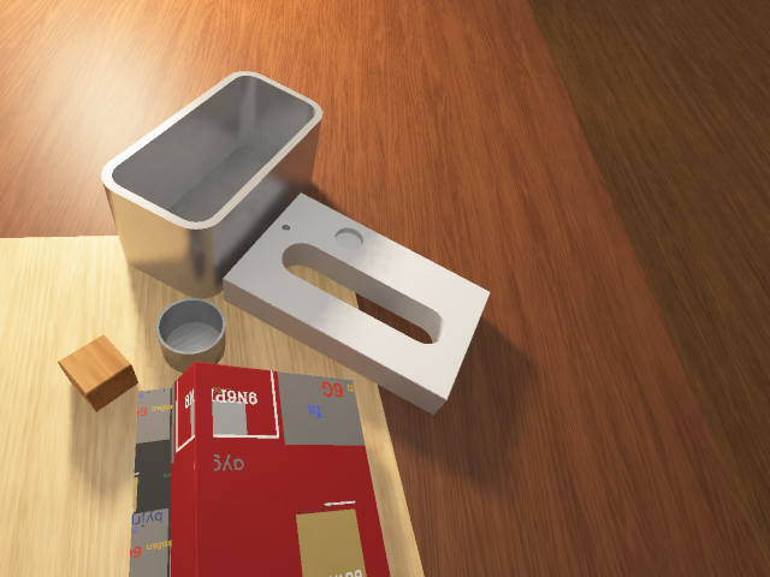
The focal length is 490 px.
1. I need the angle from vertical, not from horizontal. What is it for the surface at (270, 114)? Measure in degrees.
0°
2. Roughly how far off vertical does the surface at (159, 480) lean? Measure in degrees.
90°
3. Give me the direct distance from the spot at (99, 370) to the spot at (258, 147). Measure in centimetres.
24.3 cm
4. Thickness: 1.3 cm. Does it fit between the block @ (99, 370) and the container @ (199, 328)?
yes
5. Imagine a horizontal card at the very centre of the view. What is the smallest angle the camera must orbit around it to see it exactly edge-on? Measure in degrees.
52°
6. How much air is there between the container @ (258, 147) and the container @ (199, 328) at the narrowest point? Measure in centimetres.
1.9 cm
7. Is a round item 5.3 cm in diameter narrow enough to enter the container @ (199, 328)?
no
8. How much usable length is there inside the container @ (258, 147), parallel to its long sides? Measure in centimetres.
15.2 cm
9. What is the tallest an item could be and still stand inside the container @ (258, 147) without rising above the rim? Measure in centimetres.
7.1 cm
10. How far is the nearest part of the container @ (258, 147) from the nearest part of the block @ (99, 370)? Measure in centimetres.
6.1 cm
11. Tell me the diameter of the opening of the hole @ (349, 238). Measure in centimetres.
2.2 cm
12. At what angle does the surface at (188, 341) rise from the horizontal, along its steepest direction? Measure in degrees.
0°
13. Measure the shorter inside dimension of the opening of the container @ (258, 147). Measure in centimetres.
6.9 cm
